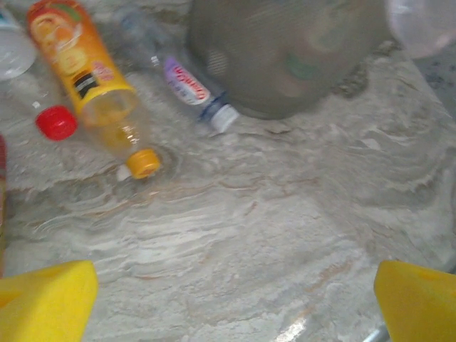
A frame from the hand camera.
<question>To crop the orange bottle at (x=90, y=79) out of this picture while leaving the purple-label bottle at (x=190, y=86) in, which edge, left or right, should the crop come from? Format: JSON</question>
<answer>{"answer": "left"}</answer>
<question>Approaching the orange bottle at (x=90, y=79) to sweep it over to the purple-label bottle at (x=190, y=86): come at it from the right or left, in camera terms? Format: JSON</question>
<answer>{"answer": "left"}</answer>
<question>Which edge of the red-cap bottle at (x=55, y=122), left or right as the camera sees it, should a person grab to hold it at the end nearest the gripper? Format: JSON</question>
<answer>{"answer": "right"}</answer>
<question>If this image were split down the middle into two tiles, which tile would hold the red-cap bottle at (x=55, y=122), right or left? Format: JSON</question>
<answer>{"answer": "left"}</answer>
